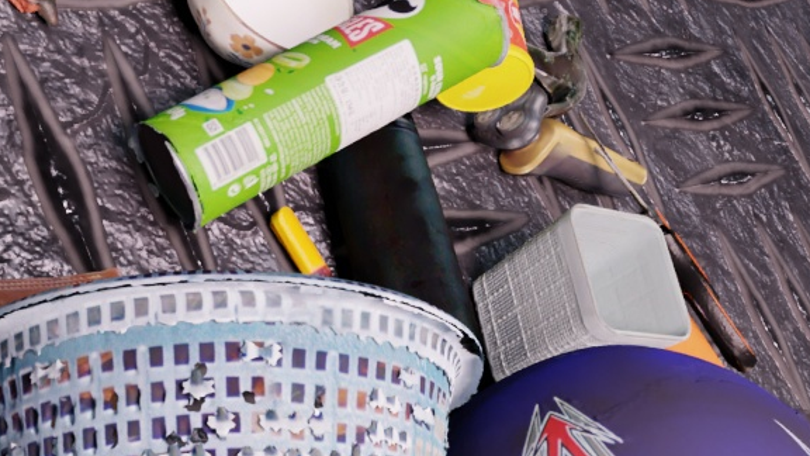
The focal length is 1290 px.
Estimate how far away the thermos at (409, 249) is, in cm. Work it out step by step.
Edge pixels: (398, 119), (477, 355)
True size across the line of sight: about 15.7 cm
Apparent size = sqrt((477 - 398)^2 + (355 - 119)^2) = 249 px
Distance from the camera = focal length * true size / apparent size = 1290 * 15.7 / 249 = 81.3 cm
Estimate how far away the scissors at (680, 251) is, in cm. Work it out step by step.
Edge pixels: (588, 129), (740, 370)
True size across the line of sight: about 21.3 cm
Apparent size = sqrt((740 - 588)^2 + (370 - 129)^2) = 285 px
Distance from the camera = focal length * true size / apparent size = 1290 * 21.3 / 285 = 96.4 cm
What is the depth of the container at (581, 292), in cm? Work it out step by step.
Edge pixels: (474, 303), (673, 264)
True size across the line of sight: about 13.5 cm
Apparent size = sqrt((673 - 474)^2 + (303 - 264)^2) = 203 px
Distance from the camera = focal length * true size / apparent size = 1290 * 13.5 / 203 = 85.8 cm
